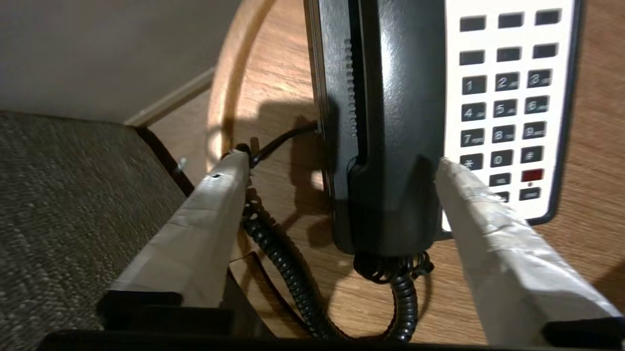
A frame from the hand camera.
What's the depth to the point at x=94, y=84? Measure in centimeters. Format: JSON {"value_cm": 41.8}
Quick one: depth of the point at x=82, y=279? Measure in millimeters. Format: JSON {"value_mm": 293}
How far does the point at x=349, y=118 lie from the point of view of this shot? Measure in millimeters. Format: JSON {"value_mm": 181}
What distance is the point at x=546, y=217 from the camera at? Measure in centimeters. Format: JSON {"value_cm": 20.9}
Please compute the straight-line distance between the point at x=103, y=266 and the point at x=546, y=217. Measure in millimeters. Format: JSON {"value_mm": 401}
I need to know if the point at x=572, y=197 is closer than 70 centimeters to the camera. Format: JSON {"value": true}
